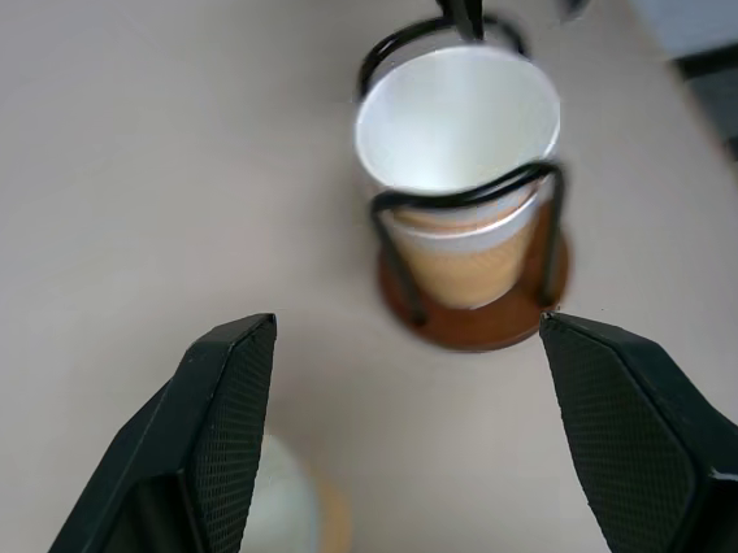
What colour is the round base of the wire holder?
Reddish brown
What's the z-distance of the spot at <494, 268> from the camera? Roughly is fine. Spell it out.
Twenty-three centimetres
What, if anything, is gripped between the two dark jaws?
Nothing
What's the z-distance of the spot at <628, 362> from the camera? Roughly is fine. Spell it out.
Seven centimetres
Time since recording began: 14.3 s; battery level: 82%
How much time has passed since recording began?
14.3 seconds have passed since recording began.
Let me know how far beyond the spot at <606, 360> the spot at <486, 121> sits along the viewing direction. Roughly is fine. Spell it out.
Fourteen centimetres
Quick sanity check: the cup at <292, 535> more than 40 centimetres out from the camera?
No
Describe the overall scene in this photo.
A pale surface is seen from above, with white and tan cups stacked in a black wire holder on a round brown base. Two dark, textured gripper jaws reach in from the bottom corners, open and apart. Another white and tan object is partly visible near the left jaw.
